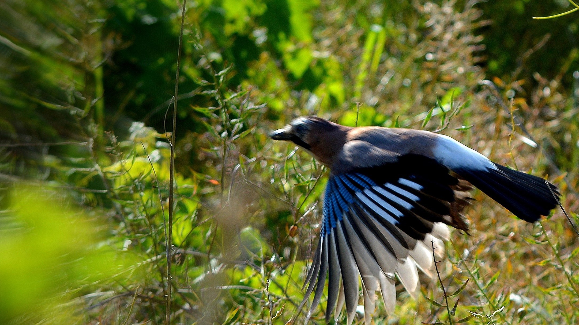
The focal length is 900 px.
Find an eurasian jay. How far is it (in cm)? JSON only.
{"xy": [397, 205], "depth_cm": 113.3}
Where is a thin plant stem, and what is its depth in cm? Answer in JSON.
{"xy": [171, 178], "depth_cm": 86.0}
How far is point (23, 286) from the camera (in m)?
0.629
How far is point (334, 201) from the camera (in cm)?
115.8
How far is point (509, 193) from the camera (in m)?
1.149
